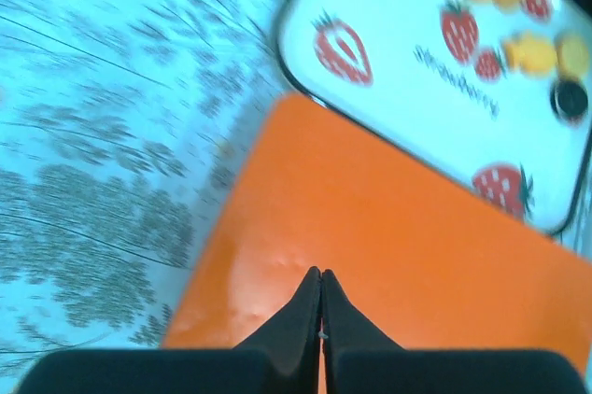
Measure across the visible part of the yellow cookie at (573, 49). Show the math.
Physical size ≈ 5.1 cm
Endpoints: (572, 33), (575, 77)
Size in pixels = √((575 - 572)² + (77 - 33)²) = 44 px
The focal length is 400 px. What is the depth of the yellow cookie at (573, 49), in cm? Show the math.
Distance = focal length · physical size / size in pixels = 400 · 5.1 / 44 = 46.4 cm
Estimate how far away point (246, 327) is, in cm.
24.8
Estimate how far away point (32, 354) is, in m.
0.252
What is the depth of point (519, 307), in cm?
31.7
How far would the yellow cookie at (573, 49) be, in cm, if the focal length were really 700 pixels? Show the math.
Distance = focal length · physical size / size in pixels = 700 · 5.1 / 44 = 81.1 cm
